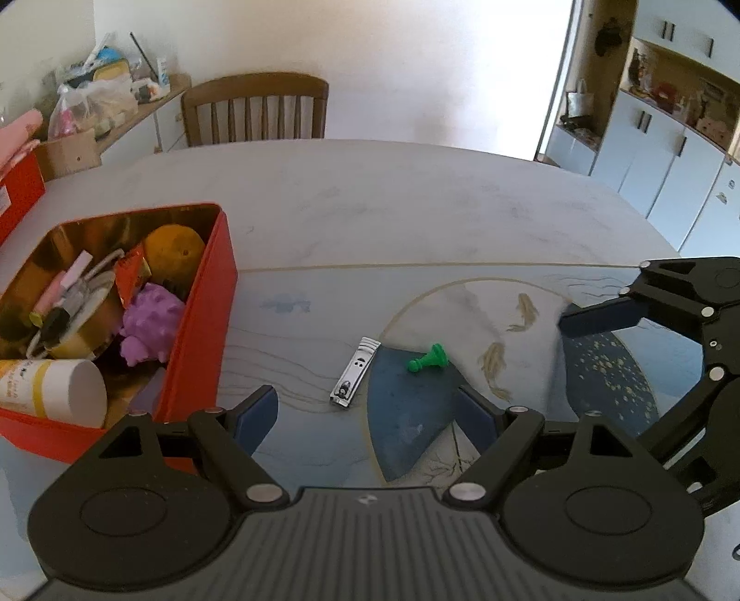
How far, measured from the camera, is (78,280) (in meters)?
0.189

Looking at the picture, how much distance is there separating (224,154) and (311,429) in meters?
0.428

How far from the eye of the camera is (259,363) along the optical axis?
0.220 metres

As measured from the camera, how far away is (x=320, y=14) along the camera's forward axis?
2.495ft

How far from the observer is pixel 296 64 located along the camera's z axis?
88.0 centimetres

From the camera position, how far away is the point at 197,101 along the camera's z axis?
0.821 m

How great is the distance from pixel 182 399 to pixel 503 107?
1350 mm

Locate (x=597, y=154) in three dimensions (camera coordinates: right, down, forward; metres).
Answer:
(1.767, -1.171, 2.004)

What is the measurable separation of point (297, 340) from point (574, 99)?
126.09 inches

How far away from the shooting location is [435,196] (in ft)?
1.285

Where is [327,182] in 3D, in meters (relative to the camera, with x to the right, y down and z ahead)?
(-0.045, -0.150, 0.393)

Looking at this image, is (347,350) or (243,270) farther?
(243,270)

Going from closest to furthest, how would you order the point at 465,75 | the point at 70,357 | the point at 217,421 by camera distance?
the point at 217,421
the point at 70,357
the point at 465,75

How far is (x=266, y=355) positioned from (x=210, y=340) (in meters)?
0.042

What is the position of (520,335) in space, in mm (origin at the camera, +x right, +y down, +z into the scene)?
(122, 22, 254)

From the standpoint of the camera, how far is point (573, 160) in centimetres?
230.8

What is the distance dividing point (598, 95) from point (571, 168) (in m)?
0.785

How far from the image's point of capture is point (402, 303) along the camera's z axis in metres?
0.267

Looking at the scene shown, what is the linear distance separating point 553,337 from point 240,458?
10.25 inches

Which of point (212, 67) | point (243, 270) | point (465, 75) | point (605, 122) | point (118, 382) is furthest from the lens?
point (605, 122)

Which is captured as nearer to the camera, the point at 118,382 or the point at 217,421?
the point at 217,421

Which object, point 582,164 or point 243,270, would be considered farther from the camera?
point 582,164

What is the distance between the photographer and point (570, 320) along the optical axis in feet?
0.629
